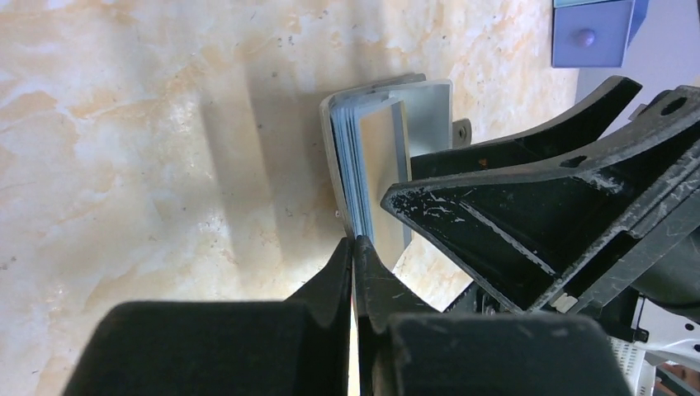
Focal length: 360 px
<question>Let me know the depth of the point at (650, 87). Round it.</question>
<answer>56cm, roughly.</answer>
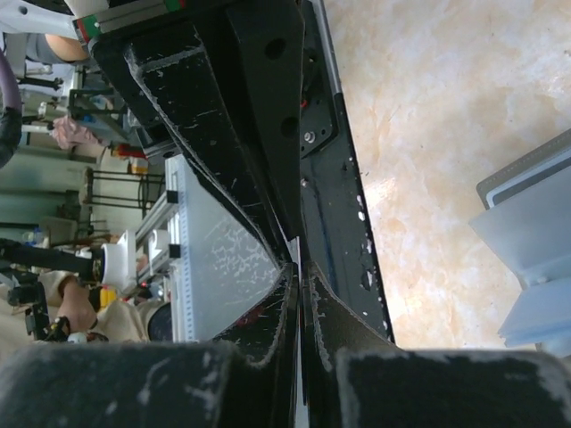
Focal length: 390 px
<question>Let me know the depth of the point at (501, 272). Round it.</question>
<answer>26cm, roughly.</answer>
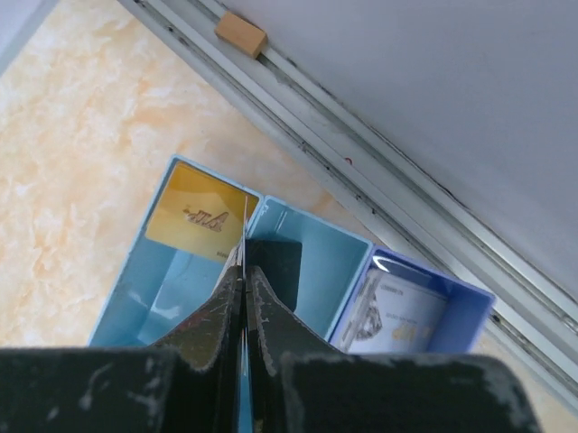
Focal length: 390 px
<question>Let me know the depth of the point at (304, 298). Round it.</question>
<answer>31cm, roughly.</answer>
